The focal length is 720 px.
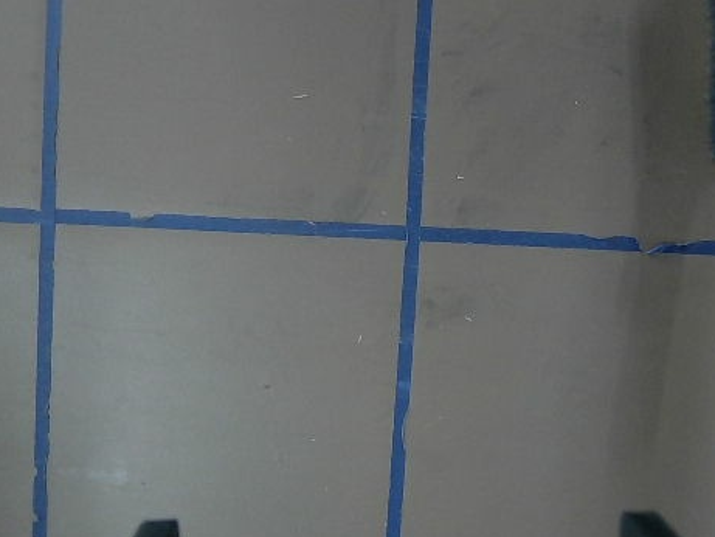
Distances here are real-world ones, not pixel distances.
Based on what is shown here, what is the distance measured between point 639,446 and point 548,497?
0.236 ft

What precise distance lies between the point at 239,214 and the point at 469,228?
0.505 ft

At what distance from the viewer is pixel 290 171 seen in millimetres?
479

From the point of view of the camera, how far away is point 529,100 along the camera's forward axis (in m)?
0.48

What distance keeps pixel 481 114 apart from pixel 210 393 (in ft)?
0.86

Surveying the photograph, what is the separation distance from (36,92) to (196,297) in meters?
0.17

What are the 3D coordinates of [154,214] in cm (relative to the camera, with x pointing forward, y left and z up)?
(47.9, 13.6, 3.6)

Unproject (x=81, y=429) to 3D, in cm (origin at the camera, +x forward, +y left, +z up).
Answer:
(48.7, 18.8, -11.0)

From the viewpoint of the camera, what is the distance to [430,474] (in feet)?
1.63

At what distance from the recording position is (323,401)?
0.49 metres

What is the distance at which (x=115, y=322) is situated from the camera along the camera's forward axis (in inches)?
19.00

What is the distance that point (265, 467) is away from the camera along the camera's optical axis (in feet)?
1.61

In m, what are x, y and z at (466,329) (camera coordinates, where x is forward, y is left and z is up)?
(0.490, -0.074, -0.042)

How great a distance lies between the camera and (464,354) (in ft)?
1.61

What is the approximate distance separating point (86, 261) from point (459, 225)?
25.2 cm

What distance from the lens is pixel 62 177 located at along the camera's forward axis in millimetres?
475

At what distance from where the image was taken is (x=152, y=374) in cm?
48.6

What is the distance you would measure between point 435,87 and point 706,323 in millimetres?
244
